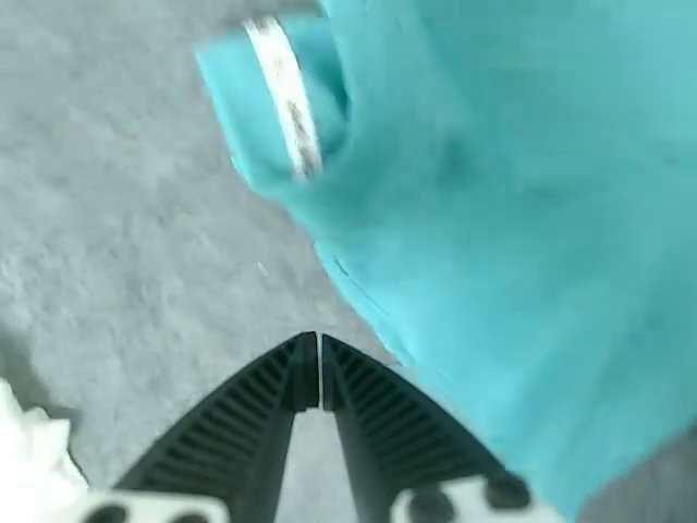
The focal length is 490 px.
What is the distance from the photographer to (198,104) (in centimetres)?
18.1

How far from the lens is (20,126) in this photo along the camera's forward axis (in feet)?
0.64

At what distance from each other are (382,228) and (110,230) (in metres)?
0.11

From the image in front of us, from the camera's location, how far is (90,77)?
186 millimetres

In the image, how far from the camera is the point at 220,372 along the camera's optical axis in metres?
0.19

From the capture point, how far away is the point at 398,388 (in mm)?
107

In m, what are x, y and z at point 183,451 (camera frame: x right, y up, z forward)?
(-0.029, -0.033, 0.088)

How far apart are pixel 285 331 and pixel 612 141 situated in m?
0.12

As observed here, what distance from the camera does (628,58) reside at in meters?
0.15

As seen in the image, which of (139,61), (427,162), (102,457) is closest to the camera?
(427,162)

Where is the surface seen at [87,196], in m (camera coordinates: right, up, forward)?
(-0.103, 0.026, 0.195)

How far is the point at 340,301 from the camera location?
180 millimetres

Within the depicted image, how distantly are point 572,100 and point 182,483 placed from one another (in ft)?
0.48

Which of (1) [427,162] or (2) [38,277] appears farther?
(2) [38,277]

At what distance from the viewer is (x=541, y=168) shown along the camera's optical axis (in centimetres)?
14.9

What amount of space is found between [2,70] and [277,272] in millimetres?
137

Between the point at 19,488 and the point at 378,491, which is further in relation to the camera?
the point at 19,488
